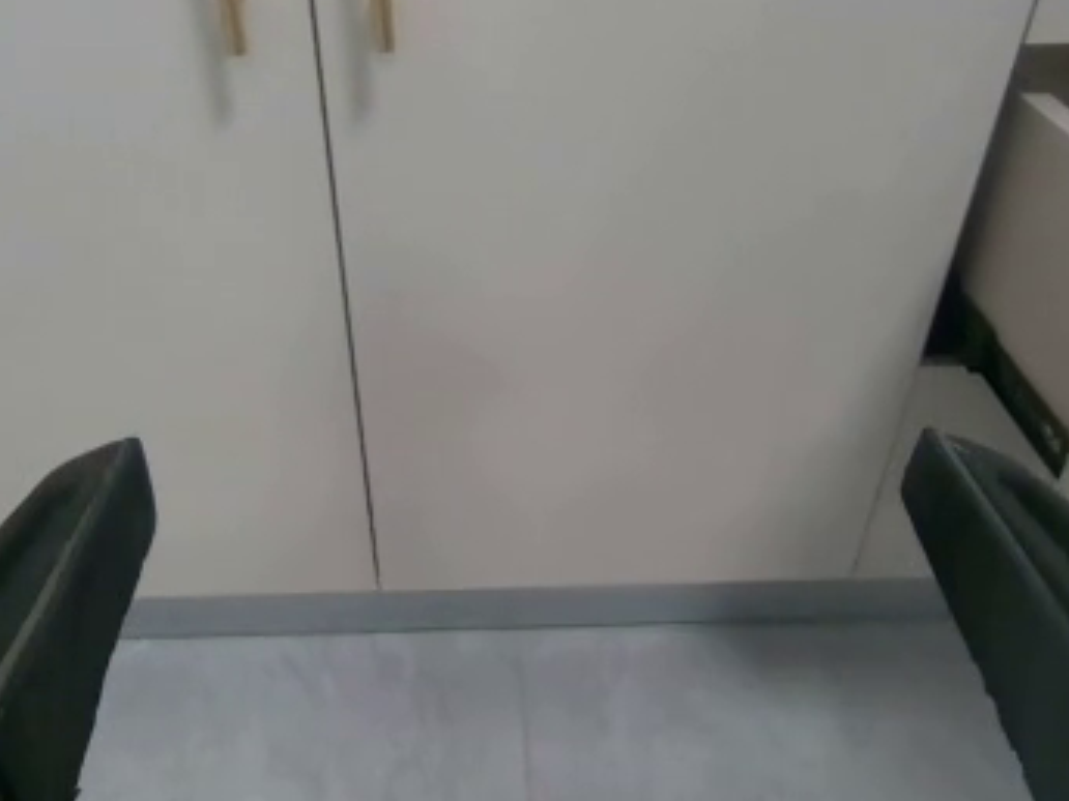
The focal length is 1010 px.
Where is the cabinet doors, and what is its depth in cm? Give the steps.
Pixel: (651, 225)
Edge pixels: (346, 267), (943, 267)
Size in the image = 943 - 346 = 597 px
Physical size ~ 40.7 cm
Depth = focal length * physical size / size in the image = 1010 * 40.7 / 597 = 68.9 cm
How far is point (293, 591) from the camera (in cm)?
88.5
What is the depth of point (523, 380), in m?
0.738
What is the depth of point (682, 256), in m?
0.670
